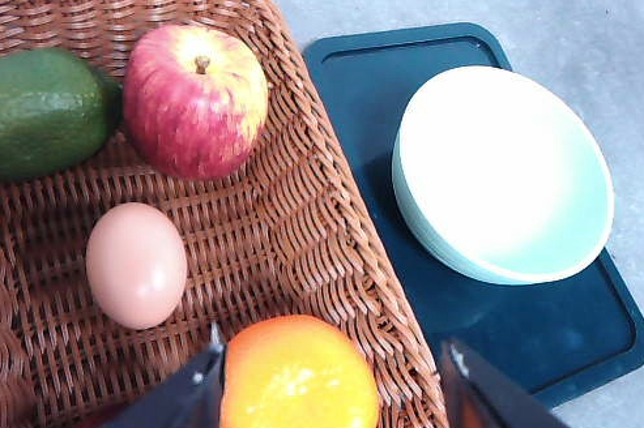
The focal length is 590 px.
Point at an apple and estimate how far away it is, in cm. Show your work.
Pixel: (196, 84)
Endpoints: (195, 26), (195, 178)
Size in pixels = 178 - 26 = 152 px
Physical size ≈ 7.5 cm
Depth = focal length × physical size / size in pixels = 590 × 7.5 / 152 = 29.1 cm
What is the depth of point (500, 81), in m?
0.377
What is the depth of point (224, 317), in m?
0.306
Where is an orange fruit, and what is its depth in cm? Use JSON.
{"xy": [301, 390], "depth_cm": 24.4}
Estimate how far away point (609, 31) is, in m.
0.519
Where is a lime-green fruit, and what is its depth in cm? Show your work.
Pixel: (18, 116)
Endpoints: (9, 55), (39, 175)
Size in pixels = √((39 - 9)² + (175 - 55)²) = 124 px
Physical size ≈ 5.5 cm
Depth = focal length × physical size / size in pixels = 590 × 5.5 / 124 = 26.2 cm
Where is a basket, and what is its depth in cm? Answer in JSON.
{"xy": [13, 351], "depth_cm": 26.2}
